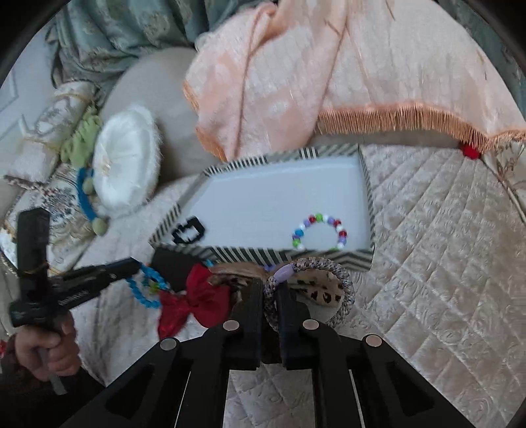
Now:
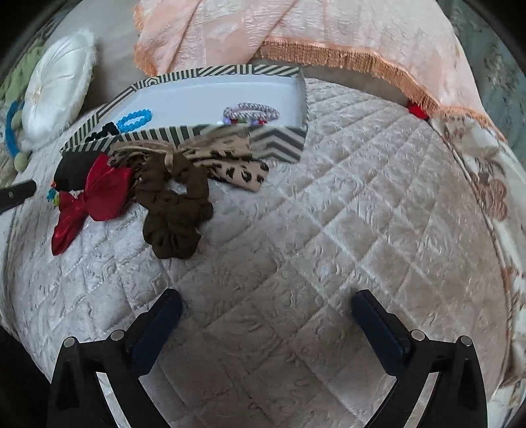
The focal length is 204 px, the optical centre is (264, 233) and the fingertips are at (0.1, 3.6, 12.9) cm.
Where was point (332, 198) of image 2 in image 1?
[395, 303]
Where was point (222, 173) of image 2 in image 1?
[308, 296]
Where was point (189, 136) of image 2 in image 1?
[277, 259]
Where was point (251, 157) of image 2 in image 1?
[330, 281]
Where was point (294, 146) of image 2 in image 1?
[365, 261]
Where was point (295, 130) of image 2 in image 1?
[365, 251]
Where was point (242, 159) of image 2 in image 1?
[323, 284]
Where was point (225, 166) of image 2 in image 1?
[310, 290]
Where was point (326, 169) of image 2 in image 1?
[393, 273]
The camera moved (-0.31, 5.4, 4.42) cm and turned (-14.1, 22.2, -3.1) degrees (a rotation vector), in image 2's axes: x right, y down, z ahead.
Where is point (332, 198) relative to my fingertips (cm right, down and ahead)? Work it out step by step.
Same point in image 1: (395, 303)
Lens distortion: too large to triangulate
Estimated depth ≈ 15.0 cm
Right of the camera ≈ 5.3 cm
Down from the camera ≈ -2.8 cm
Offset = (right, down, depth) − fingertips = (5.3, -2.8, 15.0) − (0.1, 3.6, 12.9) = (5.2, -6.4, 2.1) cm
Between the fingers? no
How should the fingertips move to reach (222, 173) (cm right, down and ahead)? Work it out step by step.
Same point in image 1: (308, 296)
Lens distortion: too large to triangulate
Estimated depth ≈ 13.8 cm
Right of the camera ≈ -3.0 cm
Down from the camera ≈ -4.3 cm
Offset = (right, down, depth) − fingertips = (-3.0, -4.3, 13.8) − (0.1, 3.6, 12.9) = (-3.1, -7.9, 0.9) cm
Between the fingers? no
